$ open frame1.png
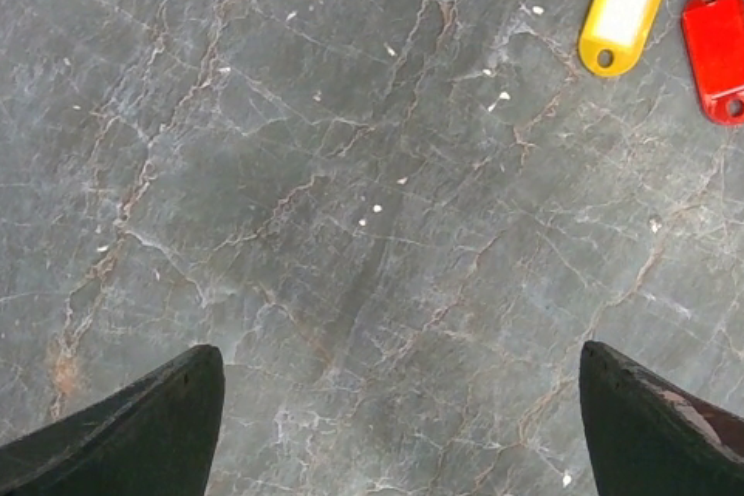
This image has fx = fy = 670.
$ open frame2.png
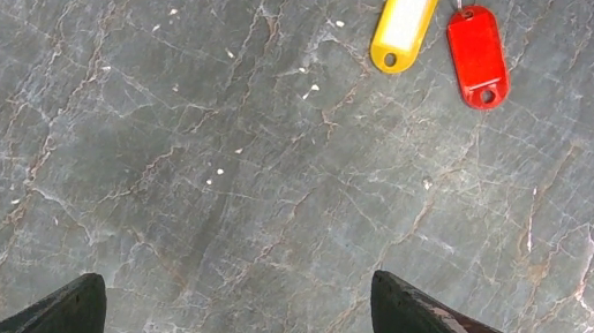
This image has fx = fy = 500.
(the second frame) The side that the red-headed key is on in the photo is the right.
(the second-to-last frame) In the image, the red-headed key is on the right.
